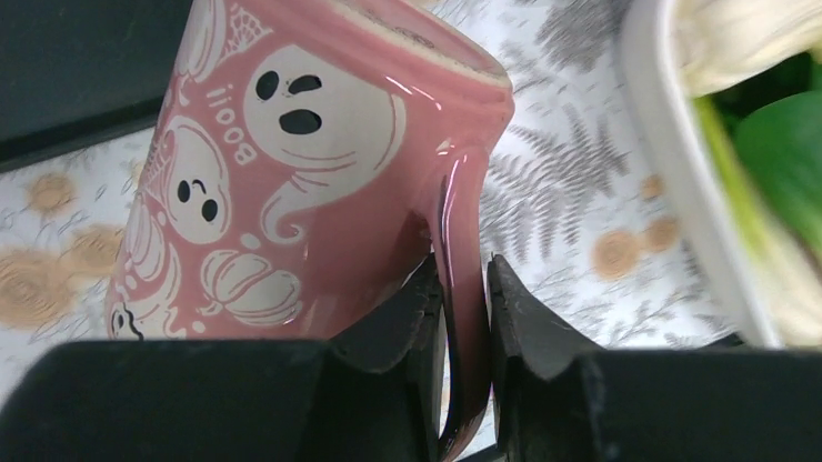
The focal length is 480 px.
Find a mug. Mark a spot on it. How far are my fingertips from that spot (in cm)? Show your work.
Where the fingertips would meet: at (466, 260), depth ≈ 14.9 cm
Mug: at (338, 109), depth ≈ 9.8 cm
Ahead = object depth - fingertip depth = 9.8 - 14.9 = -5.1 cm
Right of the fingertips ≈ -2.6 cm
Down from the fingertips ≈ -3.7 cm
Straight-line distance = sqrt(ahead^2 + right^2 + down^2) = sqrt((-5.1)^2 + (-2.6)^2 + (-3.7)^2) = 6.8 cm
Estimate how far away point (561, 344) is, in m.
0.077
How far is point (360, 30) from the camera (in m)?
0.095
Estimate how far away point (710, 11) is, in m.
0.239
